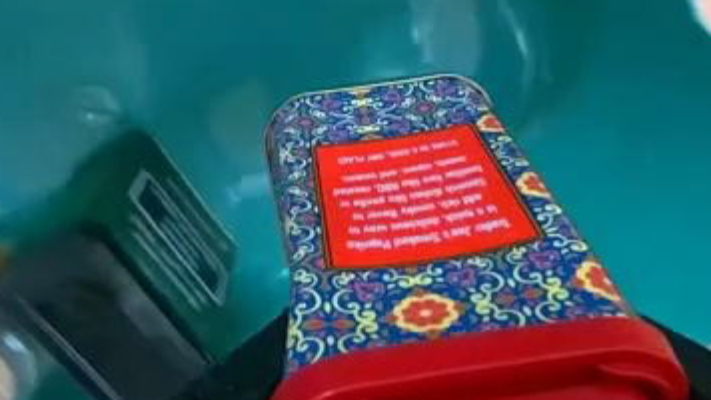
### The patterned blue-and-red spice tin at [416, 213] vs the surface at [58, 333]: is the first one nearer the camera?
Yes.

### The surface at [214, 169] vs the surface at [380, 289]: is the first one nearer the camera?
No.

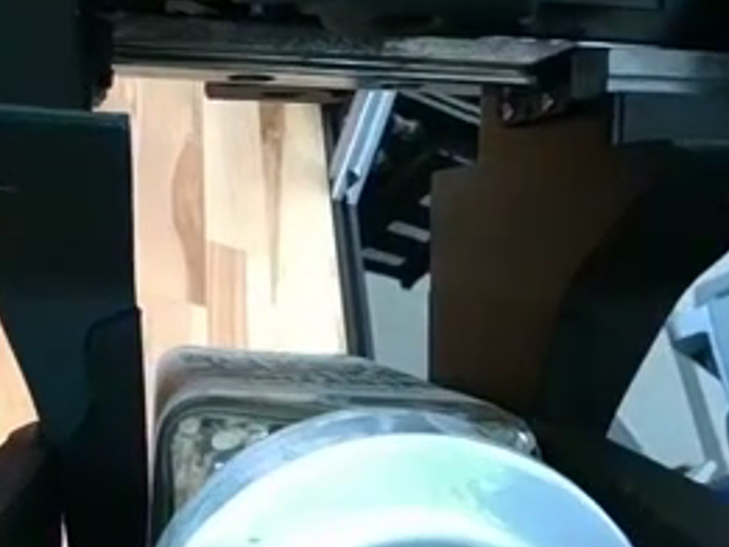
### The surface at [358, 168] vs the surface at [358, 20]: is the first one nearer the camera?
No.

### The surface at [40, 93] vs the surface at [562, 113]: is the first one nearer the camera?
Yes.

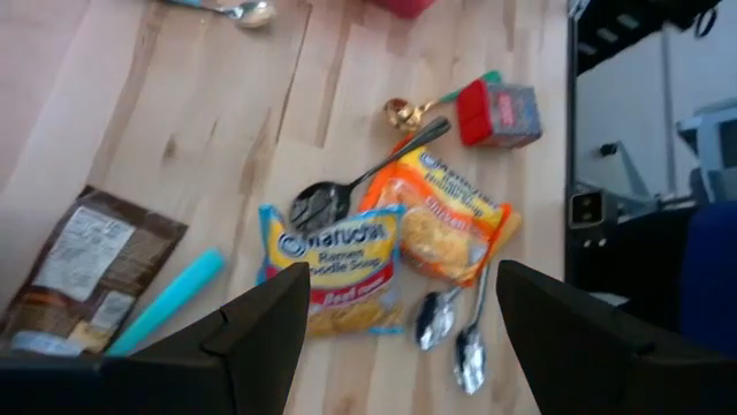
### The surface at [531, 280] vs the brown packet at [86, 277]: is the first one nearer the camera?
Yes.

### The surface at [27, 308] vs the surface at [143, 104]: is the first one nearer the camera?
Yes.

